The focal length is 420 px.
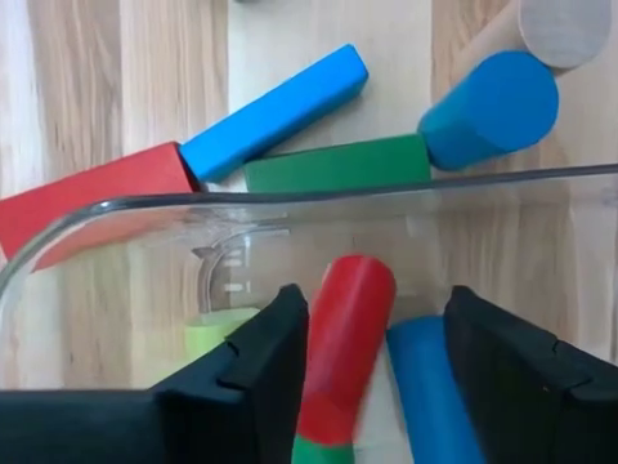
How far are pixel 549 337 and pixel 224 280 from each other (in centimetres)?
13.5

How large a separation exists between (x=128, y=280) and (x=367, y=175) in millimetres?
110

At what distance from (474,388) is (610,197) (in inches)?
6.05

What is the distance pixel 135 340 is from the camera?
18.3 centimetres

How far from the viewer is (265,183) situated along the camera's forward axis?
0.540 feet

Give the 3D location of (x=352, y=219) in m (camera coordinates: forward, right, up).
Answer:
(0.182, 0.019, 0.005)

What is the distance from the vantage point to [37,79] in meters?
0.176

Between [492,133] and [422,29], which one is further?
[422,29]

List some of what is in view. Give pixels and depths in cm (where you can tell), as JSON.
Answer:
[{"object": "blue block", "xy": [429, 388], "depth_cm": 15.8}, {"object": "red cylinder", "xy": [352, 337]}, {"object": "clear bin", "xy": [89, 224]}, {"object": "light green block", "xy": [210, 338]}]

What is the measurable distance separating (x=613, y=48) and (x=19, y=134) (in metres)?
0.261

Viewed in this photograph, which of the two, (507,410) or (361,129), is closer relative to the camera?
(507,410)

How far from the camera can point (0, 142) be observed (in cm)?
17.7

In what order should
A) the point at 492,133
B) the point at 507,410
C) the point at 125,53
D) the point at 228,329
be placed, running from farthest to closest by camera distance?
the point at 125,53 → the point at 228,329 → the point at 492,133 → the point at 507,410

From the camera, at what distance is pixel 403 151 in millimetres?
165

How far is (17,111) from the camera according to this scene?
0.176 metres

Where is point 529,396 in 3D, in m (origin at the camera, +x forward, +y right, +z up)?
(0.064, 0.036, -0.027)

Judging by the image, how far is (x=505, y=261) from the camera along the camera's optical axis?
18.5 cm

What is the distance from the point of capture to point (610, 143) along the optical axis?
183 millimetres
